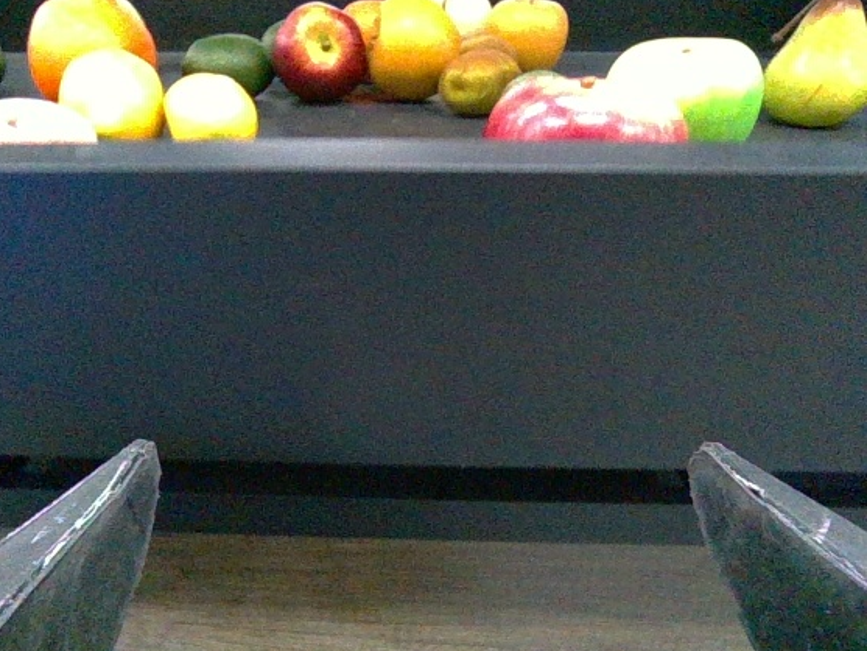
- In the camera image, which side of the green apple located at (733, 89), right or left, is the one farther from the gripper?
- Right
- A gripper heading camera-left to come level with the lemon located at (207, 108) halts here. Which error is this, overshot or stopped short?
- Stopped short
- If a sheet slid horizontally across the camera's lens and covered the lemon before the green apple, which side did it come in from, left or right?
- Left
